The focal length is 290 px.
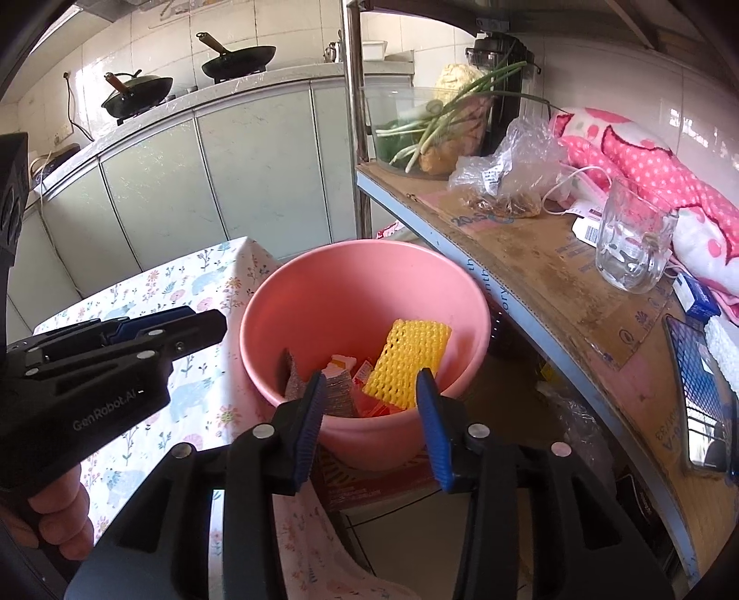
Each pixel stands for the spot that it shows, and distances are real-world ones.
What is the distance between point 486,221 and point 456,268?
0.07 meters

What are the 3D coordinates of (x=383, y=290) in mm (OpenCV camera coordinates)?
(16, -18, 349)

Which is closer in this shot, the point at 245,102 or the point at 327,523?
the point at 327,523

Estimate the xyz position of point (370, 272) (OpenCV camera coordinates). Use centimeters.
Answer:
(-0.1, -3.9, 33.9)

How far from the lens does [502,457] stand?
63 millimetres

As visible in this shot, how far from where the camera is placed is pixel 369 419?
17.0 cm

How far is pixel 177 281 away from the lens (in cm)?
31.8

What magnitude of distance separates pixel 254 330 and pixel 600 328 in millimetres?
301

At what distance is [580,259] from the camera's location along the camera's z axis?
0.766 feet

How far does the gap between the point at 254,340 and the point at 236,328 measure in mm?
25

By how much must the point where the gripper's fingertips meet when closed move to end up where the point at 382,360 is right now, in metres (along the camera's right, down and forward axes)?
(0.009, 0.012, 0.114)

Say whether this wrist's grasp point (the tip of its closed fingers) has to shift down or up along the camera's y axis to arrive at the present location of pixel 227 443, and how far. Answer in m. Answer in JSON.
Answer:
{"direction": "down", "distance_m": 0.057}

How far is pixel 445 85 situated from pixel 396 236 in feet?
1.04

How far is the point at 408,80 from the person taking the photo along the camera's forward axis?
0.80 metres

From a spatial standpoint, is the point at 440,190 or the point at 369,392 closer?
the point at 369,392

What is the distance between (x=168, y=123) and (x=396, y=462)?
1.07m

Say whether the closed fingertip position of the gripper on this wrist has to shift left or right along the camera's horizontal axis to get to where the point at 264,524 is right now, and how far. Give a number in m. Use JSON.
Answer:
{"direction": "left", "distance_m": 0.023}

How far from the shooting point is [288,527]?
0.13m

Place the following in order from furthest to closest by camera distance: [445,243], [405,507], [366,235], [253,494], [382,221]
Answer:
[382,221] > [366,235] > [405,507] > [445,243] > [253,494]

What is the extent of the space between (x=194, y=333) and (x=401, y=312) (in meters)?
0.27

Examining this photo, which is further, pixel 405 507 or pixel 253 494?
pixel 405 507

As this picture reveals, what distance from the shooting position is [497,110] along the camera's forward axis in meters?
0.36

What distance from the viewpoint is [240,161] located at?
795mm

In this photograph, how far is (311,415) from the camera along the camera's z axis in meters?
0.09

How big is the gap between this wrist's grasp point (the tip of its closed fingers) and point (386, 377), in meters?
0.11

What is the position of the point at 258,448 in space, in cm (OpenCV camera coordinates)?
(-3.1, 4.0, 6.7)

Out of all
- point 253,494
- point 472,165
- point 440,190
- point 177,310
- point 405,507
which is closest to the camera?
point 253,494
